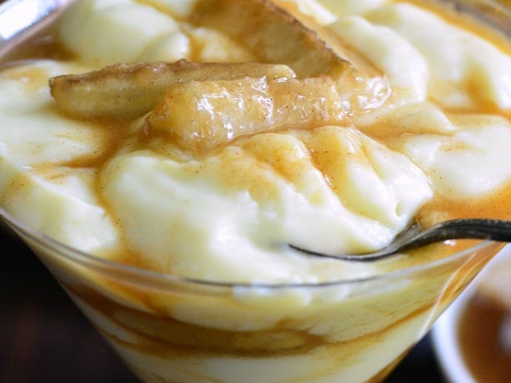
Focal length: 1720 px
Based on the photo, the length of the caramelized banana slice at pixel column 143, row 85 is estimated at 4.2 centimeters.
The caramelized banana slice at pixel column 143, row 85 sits 30.0 centimeters from the camera.
